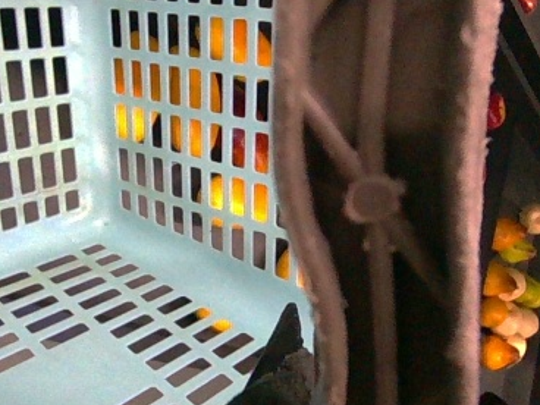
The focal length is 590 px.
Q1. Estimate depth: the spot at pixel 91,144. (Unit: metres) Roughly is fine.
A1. 0.36 metres

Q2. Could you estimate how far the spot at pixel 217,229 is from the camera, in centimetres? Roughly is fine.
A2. 33 centimetres

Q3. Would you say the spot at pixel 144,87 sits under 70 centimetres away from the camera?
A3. yes

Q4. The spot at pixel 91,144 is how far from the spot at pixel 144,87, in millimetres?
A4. 56 millimetres

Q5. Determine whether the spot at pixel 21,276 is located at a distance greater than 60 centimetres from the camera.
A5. no

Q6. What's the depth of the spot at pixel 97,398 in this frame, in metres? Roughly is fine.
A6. 0.26 metres

